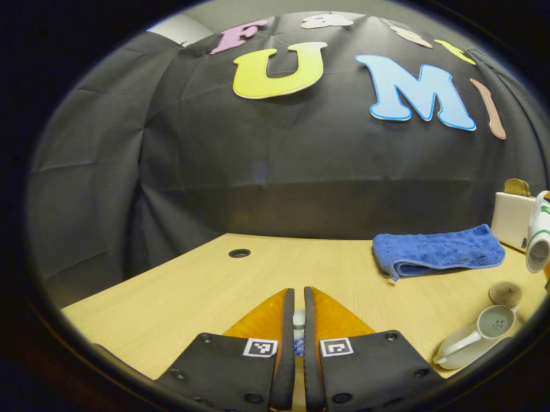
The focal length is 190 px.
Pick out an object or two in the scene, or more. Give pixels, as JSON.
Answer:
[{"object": "lid", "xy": [298, 323]}]

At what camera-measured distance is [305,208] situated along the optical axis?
52.6 centimetres

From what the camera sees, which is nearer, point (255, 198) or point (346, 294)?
point (346, 294)

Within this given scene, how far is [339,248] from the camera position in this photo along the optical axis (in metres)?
0.449

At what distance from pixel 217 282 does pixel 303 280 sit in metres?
0.158

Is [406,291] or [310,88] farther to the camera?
[310,88]

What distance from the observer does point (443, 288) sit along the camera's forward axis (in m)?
0.179

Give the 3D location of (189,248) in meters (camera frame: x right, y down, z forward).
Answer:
(-0.367, 0.198, 0.707)

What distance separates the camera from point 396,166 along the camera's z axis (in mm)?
413

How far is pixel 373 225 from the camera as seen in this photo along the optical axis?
467 mm

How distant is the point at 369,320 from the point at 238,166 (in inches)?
21.81

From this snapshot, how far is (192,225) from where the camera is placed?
684mm

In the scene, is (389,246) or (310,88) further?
(310,88)

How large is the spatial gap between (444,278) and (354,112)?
1.696 ft

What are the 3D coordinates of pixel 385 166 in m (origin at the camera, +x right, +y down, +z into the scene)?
(0.294, -0.124, 0.426)

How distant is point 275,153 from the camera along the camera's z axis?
1.716 feet

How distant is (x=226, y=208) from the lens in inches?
24.20

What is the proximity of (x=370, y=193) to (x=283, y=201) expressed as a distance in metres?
0.252
